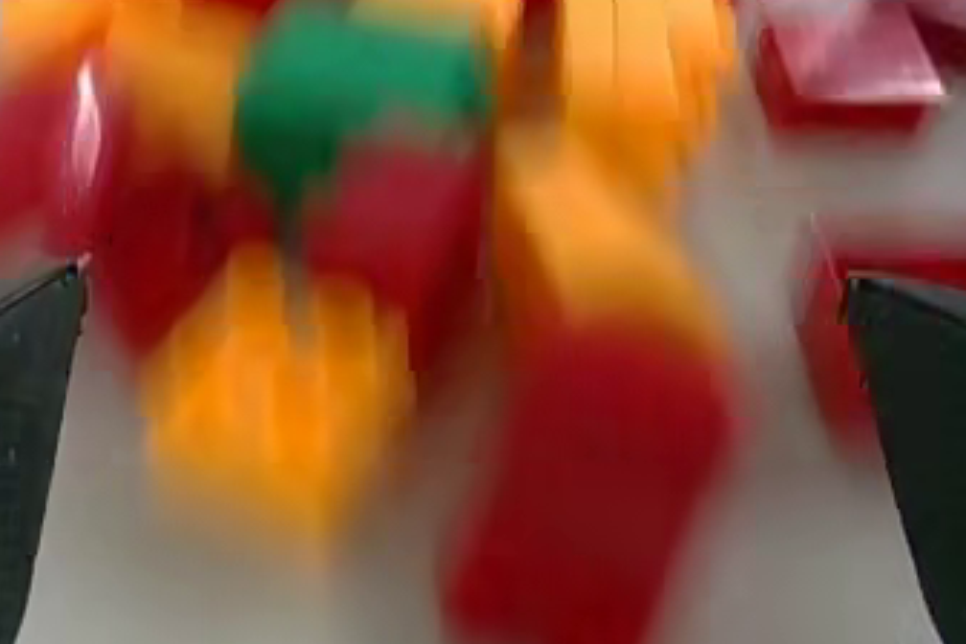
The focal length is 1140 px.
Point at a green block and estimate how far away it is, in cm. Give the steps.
Pixel: (326, 76)
Endpoints: (237, 122), (454, 29)
Size in the image = √((454 - 237)² + (122 - 29)²) = 236 px
True size ≈ 4.2 cm
Distance from the camera = focal length · true size / size in the image = 1140 · 4.2 / 236 = 20.3 cm
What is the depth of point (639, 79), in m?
0.200
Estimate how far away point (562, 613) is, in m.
0.145
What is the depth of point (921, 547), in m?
0.089
